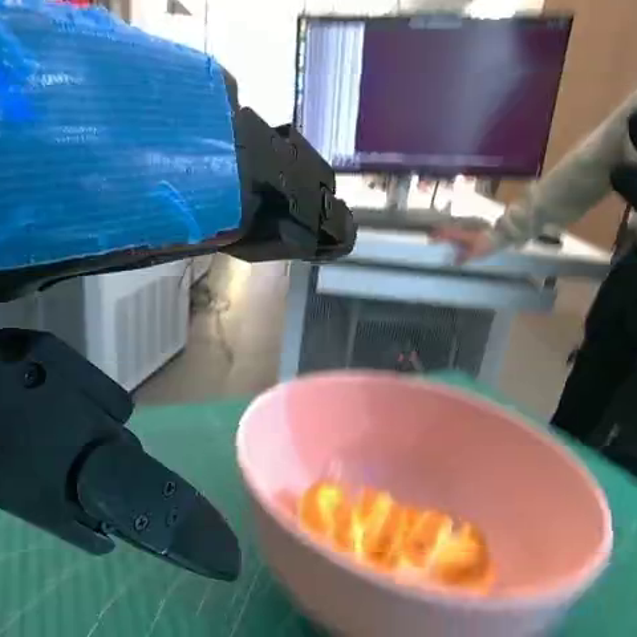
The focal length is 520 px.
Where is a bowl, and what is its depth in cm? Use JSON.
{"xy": [416, 438], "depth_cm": 36.7}
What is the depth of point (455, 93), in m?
1.16
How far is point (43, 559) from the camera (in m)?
0.31
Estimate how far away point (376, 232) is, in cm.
115.5
